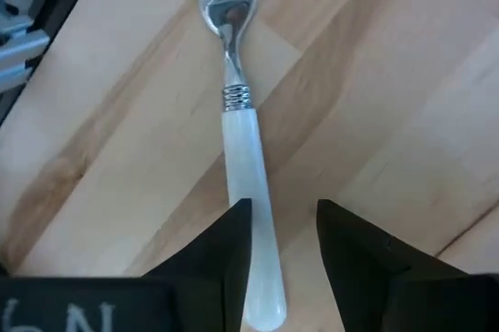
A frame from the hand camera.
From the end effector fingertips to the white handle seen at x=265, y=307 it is 35 millimeters.
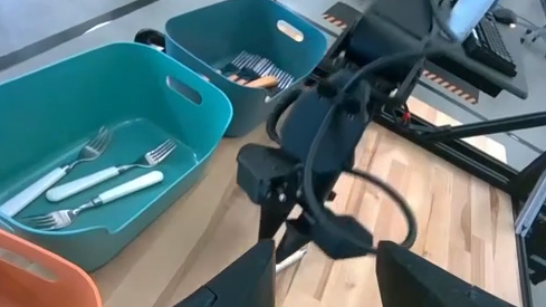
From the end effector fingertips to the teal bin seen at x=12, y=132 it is 435 millimeters.
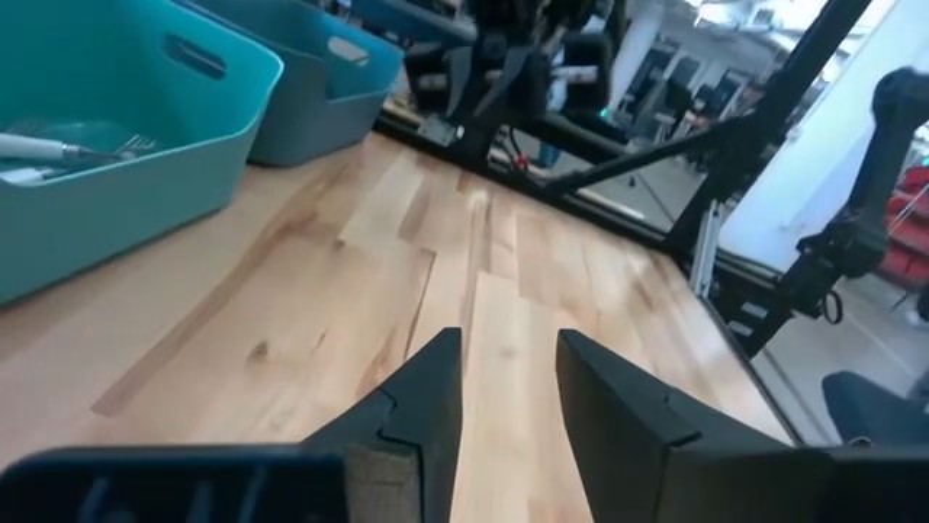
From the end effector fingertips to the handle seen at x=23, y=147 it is 384 millimeters.
